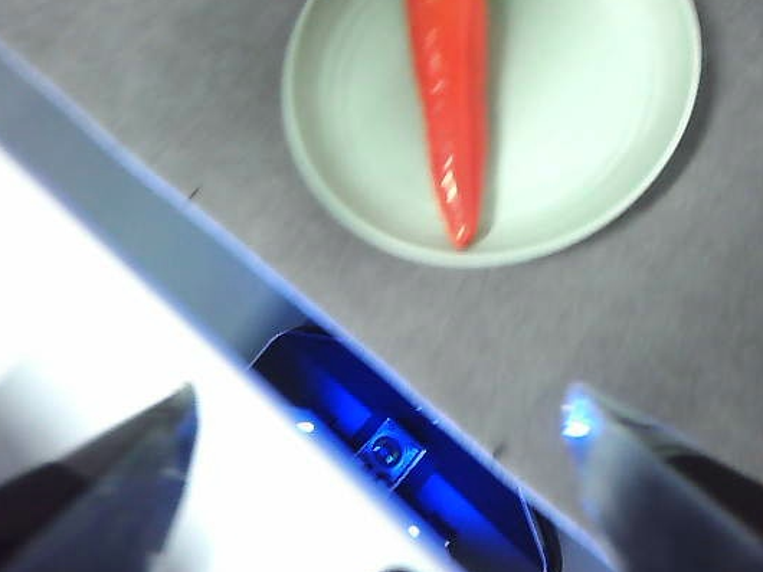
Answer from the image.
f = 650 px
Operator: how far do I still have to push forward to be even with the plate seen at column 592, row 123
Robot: 21.0 cm
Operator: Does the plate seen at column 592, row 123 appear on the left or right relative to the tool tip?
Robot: right
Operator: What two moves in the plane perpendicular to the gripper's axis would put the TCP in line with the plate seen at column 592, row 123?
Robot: right by 10.1 cm and up by 2.7 cm
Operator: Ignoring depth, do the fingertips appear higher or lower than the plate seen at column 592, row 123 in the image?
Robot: lower
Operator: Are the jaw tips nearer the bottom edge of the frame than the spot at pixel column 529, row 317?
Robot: yes
